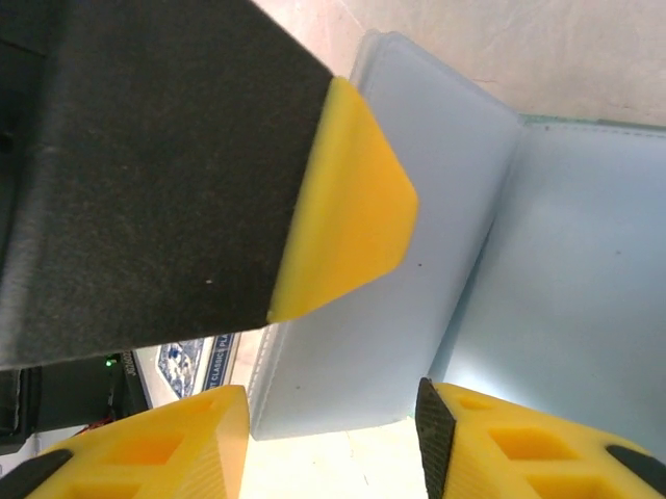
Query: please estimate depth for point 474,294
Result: approx. 12.0 centimeters
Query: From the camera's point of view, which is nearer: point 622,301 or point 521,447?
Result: point 521,447
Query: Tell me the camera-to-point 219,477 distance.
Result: approx. 7.0 centimeters
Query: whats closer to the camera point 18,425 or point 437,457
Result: point 437,457
